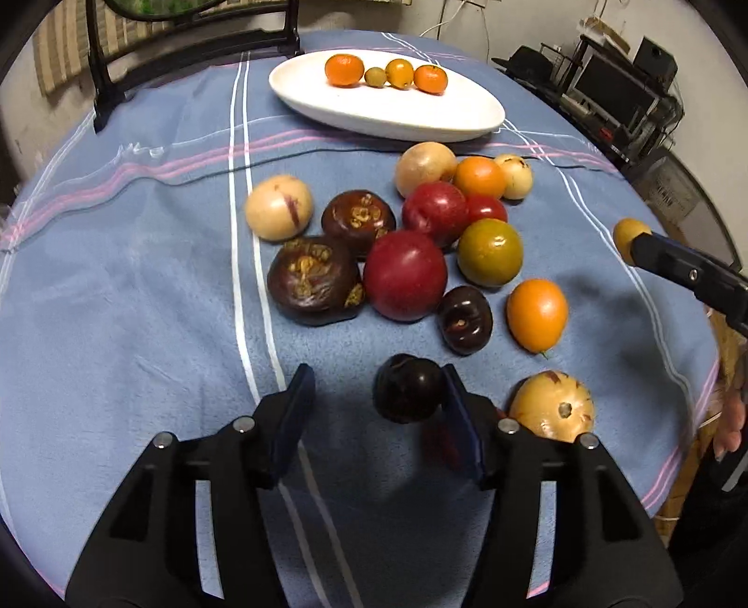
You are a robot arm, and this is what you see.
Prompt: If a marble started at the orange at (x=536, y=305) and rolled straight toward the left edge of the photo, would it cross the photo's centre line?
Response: yes

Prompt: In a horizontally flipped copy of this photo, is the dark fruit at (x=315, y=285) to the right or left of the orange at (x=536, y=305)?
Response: right

